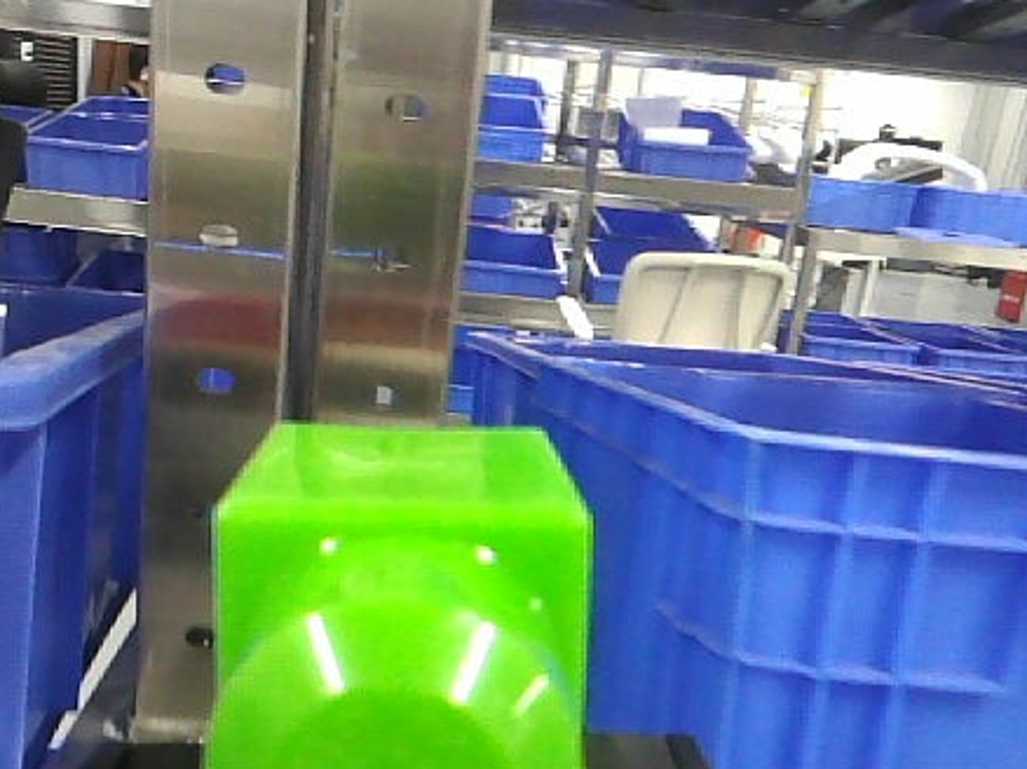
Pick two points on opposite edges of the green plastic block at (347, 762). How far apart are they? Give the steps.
Actual size ~ 3.0 cm
Edges: (204, 759), (584, 768)
Apparent size = sqrt((584 - 204)**2 + (768 - 759)**2) = 380 px
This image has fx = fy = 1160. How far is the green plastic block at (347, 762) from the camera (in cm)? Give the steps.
Distance = focal length * actual size / apparent size = 1160 * 3.0 / 380 = 9.2 cm
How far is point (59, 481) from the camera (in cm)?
35.2
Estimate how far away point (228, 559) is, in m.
0.097
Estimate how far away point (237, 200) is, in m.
0.374
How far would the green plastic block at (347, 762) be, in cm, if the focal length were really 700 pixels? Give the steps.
Distance = focal length * actual size / apparent size = 700 * 3.0 / 380 = 5.5 cm
